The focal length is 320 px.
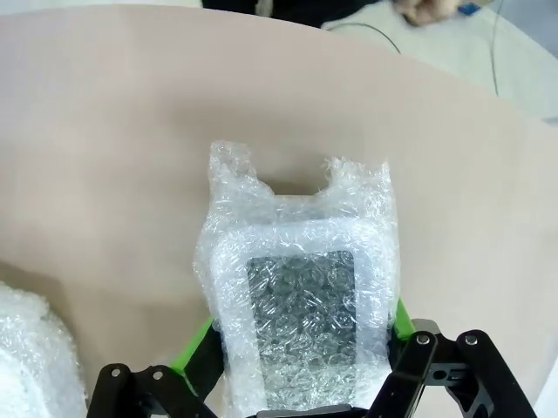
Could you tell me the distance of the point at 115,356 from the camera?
0.160 m

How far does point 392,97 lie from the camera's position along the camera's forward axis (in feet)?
0.555

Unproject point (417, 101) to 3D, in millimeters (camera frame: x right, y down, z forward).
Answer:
(85, -68, 172)

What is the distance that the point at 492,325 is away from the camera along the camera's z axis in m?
0.202

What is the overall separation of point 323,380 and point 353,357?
16 millimetres

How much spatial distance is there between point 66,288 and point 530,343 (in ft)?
1.264

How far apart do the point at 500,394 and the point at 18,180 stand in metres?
0.240

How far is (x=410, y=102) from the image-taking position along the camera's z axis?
0.562 feet

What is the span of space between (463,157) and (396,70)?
2.81 inches

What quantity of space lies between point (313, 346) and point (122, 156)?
5.15 inches

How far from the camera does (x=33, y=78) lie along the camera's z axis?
135mm

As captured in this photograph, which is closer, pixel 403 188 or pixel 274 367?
pixel 274 367

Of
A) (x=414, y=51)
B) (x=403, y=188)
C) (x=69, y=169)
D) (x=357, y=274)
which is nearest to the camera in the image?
(x=357, y=274)

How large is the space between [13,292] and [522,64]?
2082mm

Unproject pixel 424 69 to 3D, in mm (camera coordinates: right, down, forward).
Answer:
(92, -91, 171)

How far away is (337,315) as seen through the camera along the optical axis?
0.378 ft

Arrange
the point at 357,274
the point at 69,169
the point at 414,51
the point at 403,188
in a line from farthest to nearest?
the point at 414,51, the point at 403,188, the point at 69,169, the point at 357,274

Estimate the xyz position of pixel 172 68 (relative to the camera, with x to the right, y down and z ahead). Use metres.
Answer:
(-0.057, -0.077, 0.150)

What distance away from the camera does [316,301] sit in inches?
4.52

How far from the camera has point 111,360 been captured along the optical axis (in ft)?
0.524

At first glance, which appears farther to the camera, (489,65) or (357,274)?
(489,65)

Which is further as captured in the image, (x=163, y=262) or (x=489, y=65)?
(x=489, y=65)

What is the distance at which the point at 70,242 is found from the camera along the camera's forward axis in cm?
15.0
